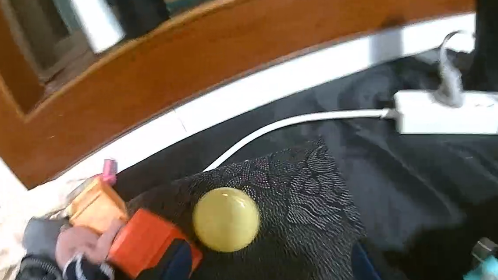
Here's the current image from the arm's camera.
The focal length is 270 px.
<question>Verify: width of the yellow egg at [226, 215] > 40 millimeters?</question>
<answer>yes</answer>
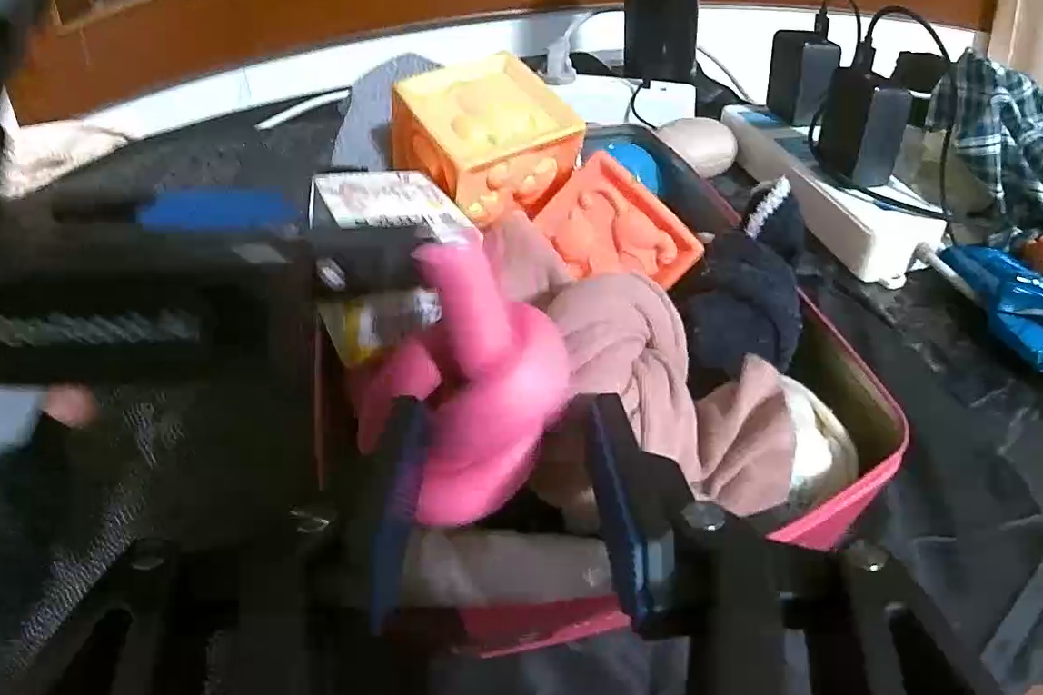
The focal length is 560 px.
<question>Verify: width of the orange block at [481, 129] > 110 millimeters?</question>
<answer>no</answer>
